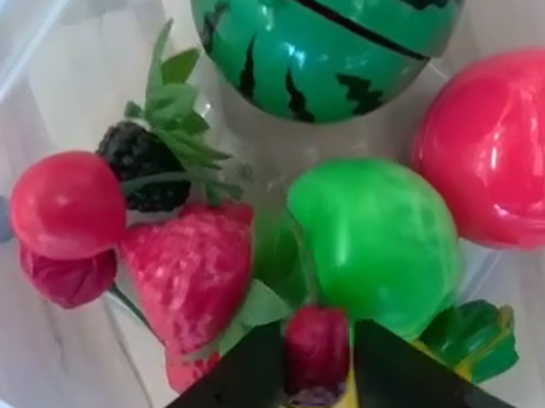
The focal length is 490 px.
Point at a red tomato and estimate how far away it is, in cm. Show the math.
Pixel: (67, 195)
Edges: (68, 151), (68, 259)
Apparent span = 259 - 151 = 108 px
Physical span ≈ 2.4 cm
Depth = focal length * physical span / apparent span = 490 * 2.4 / 108 = 10.9 cm
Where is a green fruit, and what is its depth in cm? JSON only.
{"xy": [318, 46], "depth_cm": 9.7}
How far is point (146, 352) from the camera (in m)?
0.155
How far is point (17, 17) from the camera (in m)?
0.137
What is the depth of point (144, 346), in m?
0.155
